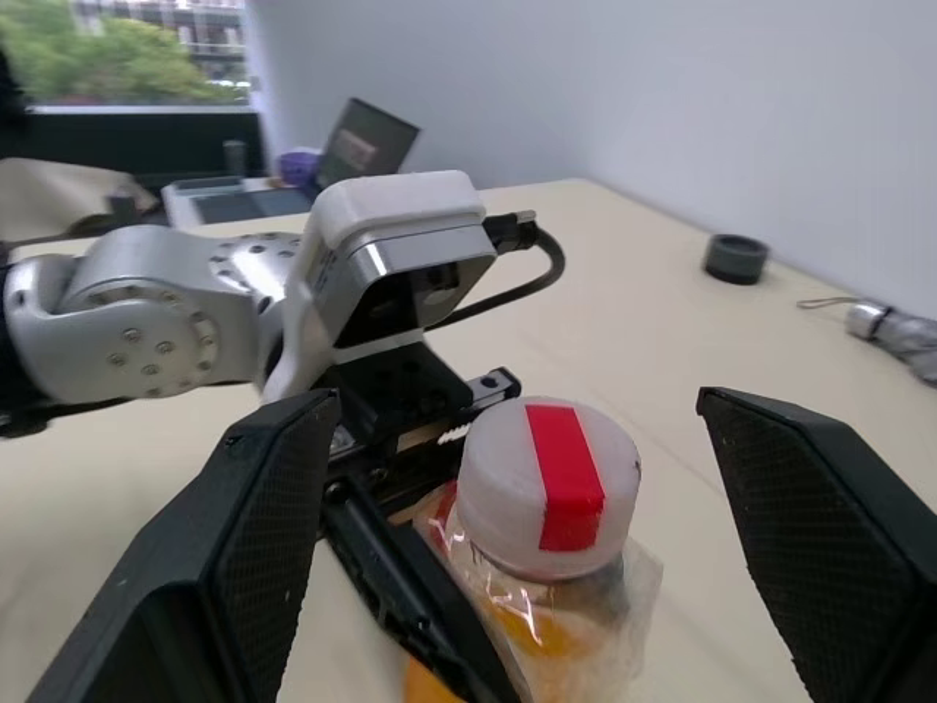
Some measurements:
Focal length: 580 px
Input: need width of the cap
1: 0.020 metres
2: 0.066 metres
3: 0.120 metres
4: 0.036 metres
Output: 4
Input: what depth is the cap at
1: 0.113 metres
2: 0.220 metres
Output: 1
